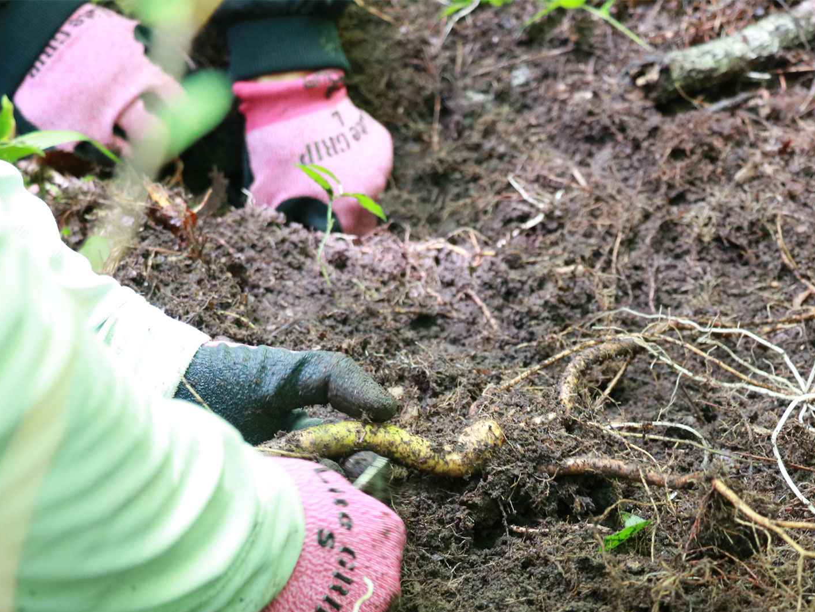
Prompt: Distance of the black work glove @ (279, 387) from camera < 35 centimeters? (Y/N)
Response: N

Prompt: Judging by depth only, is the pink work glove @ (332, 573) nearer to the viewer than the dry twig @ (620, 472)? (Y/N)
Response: Y

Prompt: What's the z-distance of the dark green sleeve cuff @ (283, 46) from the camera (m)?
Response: 0.958 meters

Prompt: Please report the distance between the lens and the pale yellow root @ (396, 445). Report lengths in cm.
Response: 66.0 centimeters

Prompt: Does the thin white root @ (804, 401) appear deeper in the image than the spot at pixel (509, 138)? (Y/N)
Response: N

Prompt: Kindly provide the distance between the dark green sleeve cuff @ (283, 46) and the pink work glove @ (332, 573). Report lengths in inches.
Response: 21.4 inches

